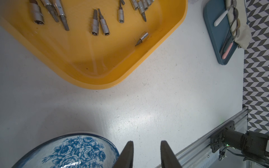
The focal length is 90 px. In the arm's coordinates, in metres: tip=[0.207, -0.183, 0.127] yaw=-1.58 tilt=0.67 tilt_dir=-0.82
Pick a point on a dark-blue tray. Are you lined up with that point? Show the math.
Dark-blue tray: pixel (211, 36)
Where the gripper would land if lowered straight down: (112, 112)
Error right in the image ≈ 0.357 m
Error up in the image ≈ 0.216 m
Image right, in the arm's axes = (cos(yaw), sin(yaw)) = (cos(-1.58), sin(-1.58)) = (-0.009, -1.000)
Image up, in the arm's axes = (-sin(yaw), cos(yaw)) = (1.000, -0.009)
Move = error right × image right + error up × image up = 0.357 × (-0.009, -1.000) + 0.216 × (1.000, -0.009) = (0.213, -0.359) m
New position = tip + move = (0.207, -0.183) + (0.213, -0.359) = (0.420, -0.542) m
Length of the move = √(0.213² + (-0.359)²) = 0.417 m
Lined up (within 0.02 m)? 0.417 ≥ 0.02, so no
